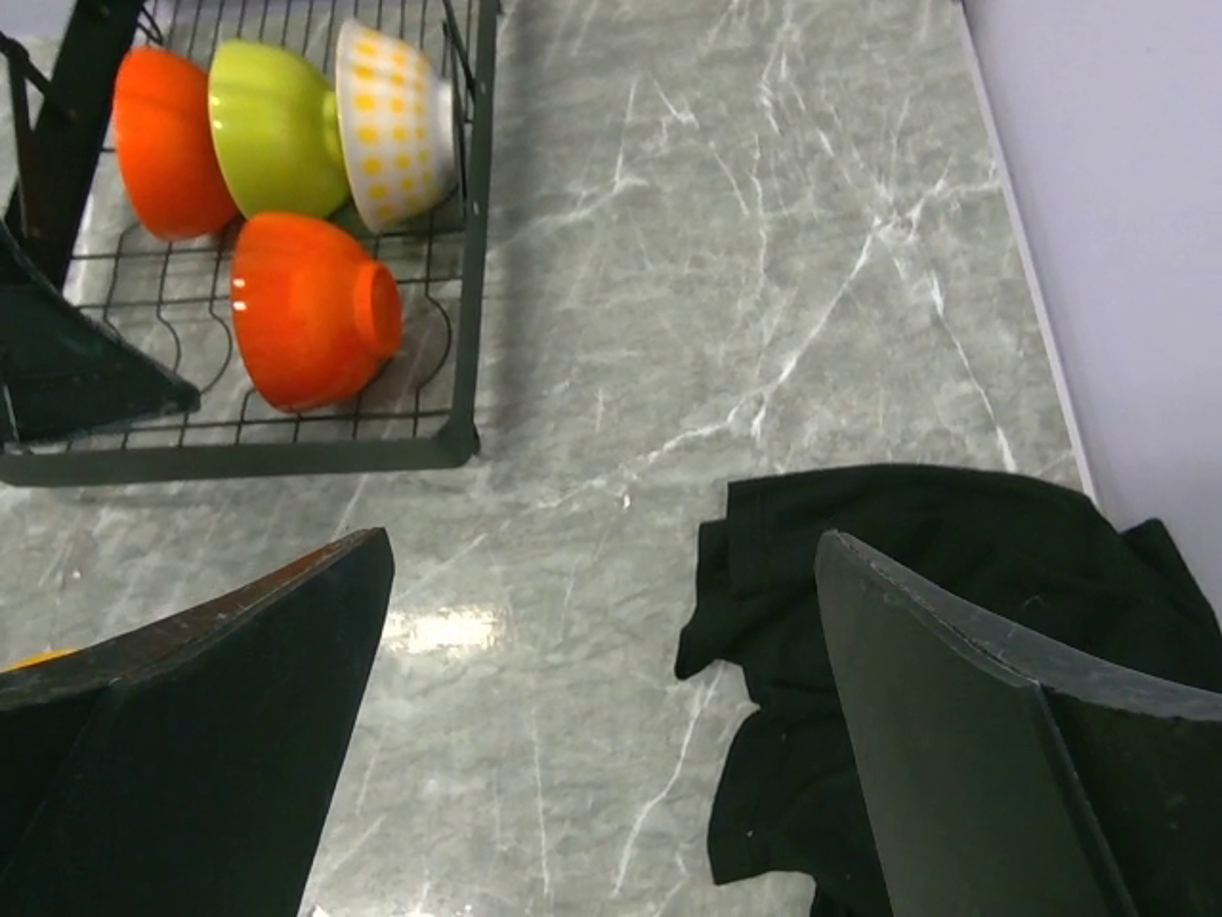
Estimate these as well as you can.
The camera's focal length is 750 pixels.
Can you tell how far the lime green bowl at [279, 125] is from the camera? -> About 42.2 cm from the camera.
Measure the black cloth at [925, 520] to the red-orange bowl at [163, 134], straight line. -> Estimated: 47.4 cm.
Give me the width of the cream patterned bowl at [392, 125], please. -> roughly 6.3 cm
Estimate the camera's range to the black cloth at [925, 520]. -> Estimated at 39.8 cm.
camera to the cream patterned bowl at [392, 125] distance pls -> About 41.1 cm.
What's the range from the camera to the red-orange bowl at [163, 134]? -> The depth is 42.0 cm.
